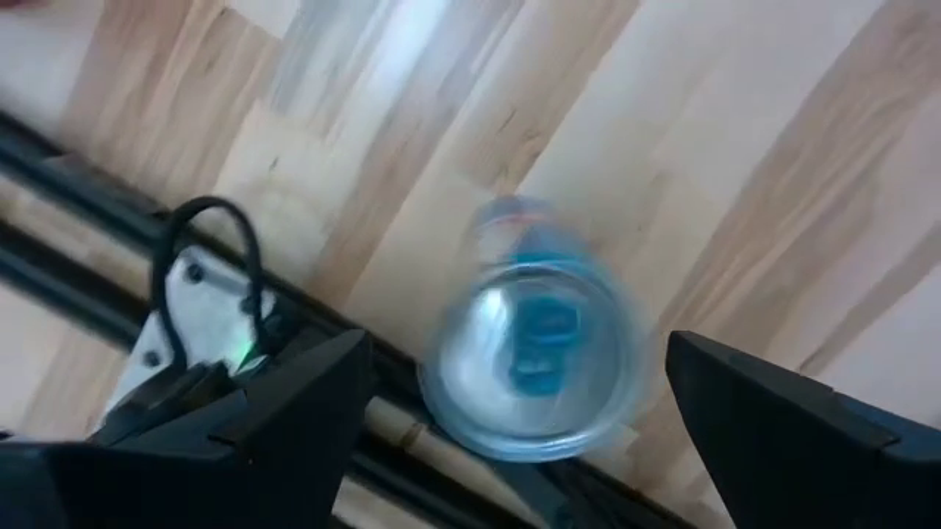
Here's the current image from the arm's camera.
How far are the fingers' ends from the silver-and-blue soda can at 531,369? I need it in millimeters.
8 millimeters
